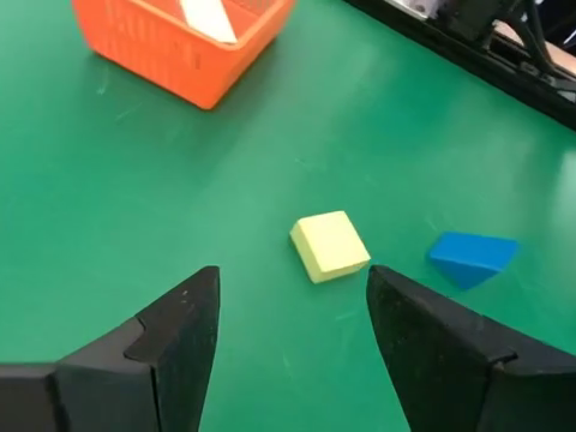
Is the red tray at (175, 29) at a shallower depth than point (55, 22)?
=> Yes
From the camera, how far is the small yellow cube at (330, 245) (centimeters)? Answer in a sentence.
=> Measured from the camera, the small yellow cube at (330, 245) is 20 centimeters away.
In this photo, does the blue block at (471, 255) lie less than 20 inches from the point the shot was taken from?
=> Yes
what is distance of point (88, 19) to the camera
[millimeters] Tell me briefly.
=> The camera is separated from point (88, 19) by 219 millimeters.
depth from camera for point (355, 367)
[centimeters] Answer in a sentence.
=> Relative to the camera, point (355, 367) sits at a depth of 18 centimeters.
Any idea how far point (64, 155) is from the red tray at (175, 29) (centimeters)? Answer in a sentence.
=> In the real scene, point (64, 155) and the red tray at (175, 29) are separated by 9 centimeters, point to point.
